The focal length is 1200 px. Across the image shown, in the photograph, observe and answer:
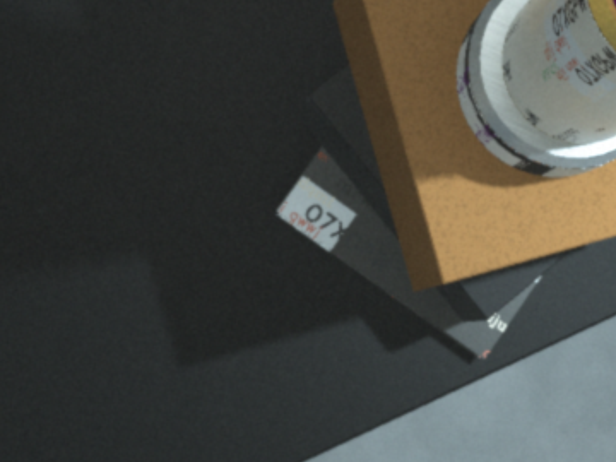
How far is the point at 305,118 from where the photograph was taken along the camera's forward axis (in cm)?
64.8

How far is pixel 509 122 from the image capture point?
0.48 metres

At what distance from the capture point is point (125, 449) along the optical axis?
25.67 inches

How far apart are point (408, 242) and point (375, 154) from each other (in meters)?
0.05

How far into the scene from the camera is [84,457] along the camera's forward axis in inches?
25.60

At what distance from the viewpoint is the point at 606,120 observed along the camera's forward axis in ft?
1.41

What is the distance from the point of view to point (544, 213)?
1.687 ft

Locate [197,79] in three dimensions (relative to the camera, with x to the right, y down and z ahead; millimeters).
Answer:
(-61, -84, 673)

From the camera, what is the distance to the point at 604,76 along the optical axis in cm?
38.6

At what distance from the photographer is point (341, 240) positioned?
65.7cm

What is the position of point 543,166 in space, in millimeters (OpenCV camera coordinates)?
(97, -26, 490)

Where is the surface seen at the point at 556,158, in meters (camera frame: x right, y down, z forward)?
(0.101, -0.029, 0.482)

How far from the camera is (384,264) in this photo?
0.66 meters
